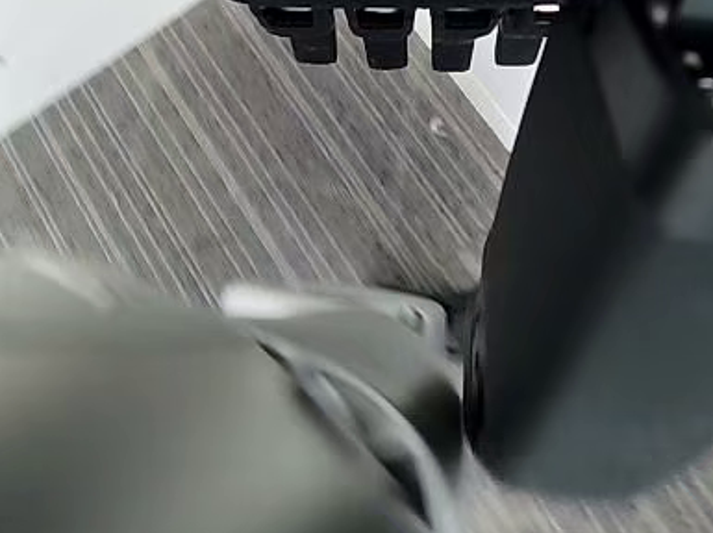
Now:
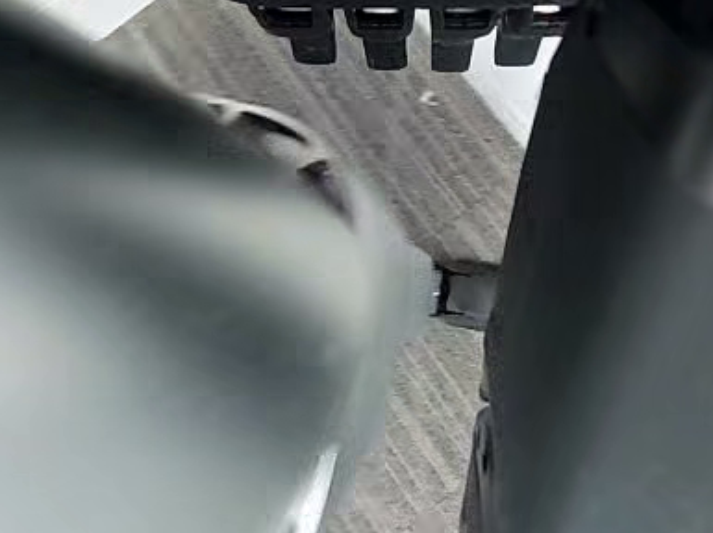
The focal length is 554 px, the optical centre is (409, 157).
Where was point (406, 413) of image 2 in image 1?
hidden
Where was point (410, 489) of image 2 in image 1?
hidden
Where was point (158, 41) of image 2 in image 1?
[155, 52]
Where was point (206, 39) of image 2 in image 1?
[204, 52]
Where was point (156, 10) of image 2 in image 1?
[155, 20]
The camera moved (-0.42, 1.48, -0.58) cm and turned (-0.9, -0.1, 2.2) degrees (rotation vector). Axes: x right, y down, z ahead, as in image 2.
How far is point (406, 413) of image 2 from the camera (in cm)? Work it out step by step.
Match in image 1: hidden, so can't triangulate
Estimated depth ≈ 57.0 cm
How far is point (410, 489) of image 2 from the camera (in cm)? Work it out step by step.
Match in image 1: hidden, so can't triangulate
Estimated depth ≈ 55.8 cm
